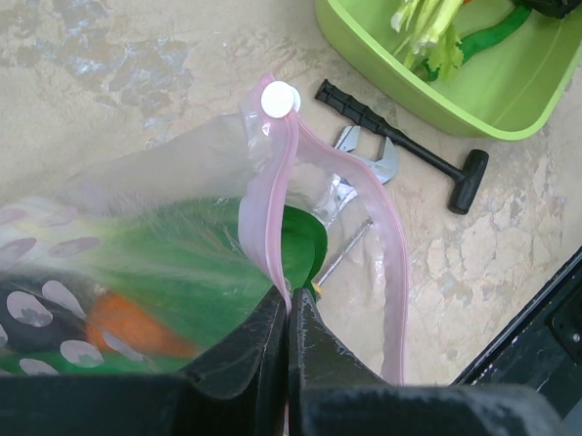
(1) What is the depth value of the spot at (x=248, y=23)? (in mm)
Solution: 418
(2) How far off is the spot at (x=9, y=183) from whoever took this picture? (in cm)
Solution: 35
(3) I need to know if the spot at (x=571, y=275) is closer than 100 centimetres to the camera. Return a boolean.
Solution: True
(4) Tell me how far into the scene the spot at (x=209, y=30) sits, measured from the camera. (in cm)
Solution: 41
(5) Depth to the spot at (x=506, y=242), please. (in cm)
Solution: 47
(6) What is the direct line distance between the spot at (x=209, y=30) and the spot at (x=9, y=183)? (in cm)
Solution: 22
